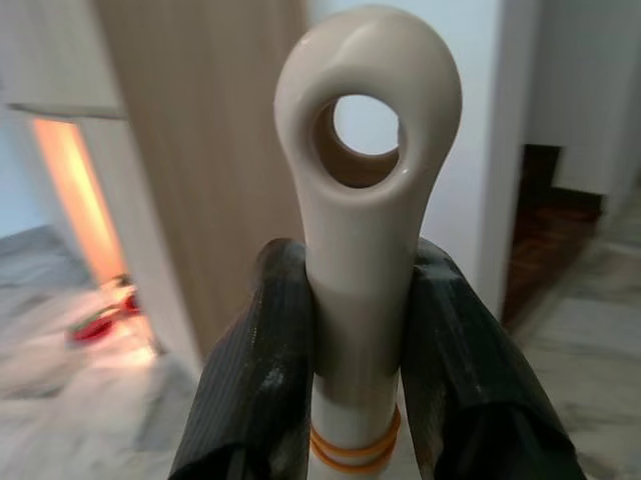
What's the depth of the point at (334, 455) in this frame (millimeters)? No need to be exact.
=> 95
What is the depth separation between the point at (163, 69) and the point at (604, 435), the farther of the two (millimeters)? No need to be exact.
=> 151
Depth of the broom at pixel (367, 200) from the viewer (millimeters)? No need to be exact.
=> 63
Where along the depth axis is the point at (352, 405), counting from the camera (millimeters)? No need to be exact.
=> 88
